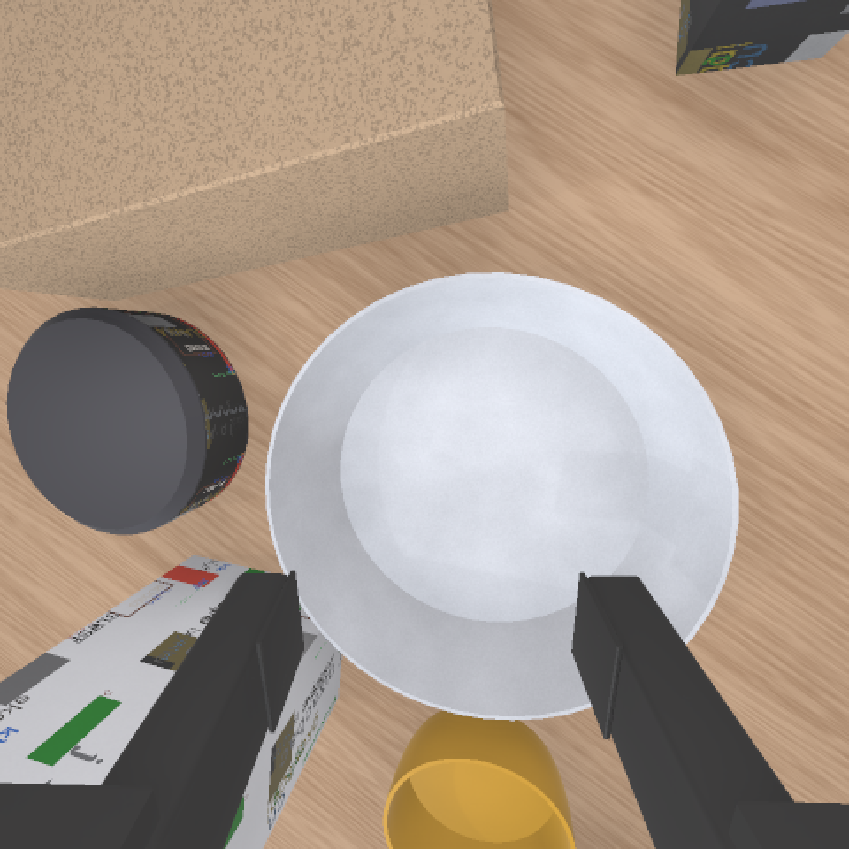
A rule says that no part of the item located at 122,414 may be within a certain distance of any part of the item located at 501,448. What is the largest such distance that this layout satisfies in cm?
3
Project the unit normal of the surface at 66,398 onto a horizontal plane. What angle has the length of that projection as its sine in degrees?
0
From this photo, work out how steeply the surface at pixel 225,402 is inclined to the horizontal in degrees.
90
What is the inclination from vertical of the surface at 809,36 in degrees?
0
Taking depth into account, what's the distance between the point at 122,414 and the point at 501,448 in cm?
14
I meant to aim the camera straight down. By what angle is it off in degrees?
15
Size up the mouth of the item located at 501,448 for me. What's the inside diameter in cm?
14
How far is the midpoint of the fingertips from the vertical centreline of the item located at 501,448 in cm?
1
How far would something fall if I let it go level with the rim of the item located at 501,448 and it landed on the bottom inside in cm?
3
